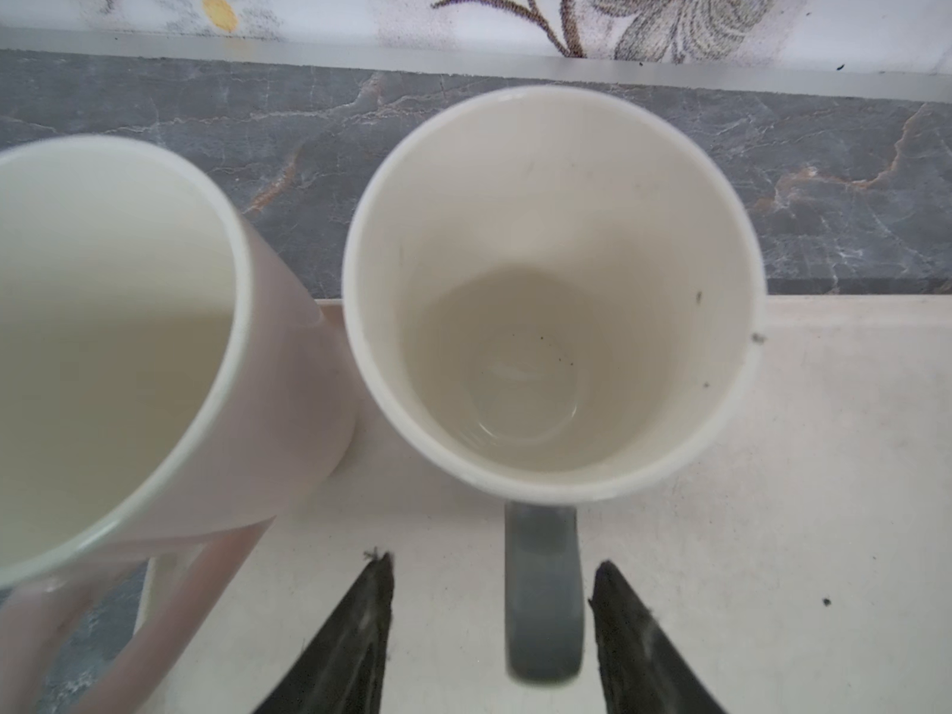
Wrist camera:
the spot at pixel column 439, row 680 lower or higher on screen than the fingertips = lower
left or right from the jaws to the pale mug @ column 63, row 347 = left
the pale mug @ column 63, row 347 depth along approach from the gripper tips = 0.029 meters
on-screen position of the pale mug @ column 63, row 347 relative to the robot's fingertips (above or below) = above
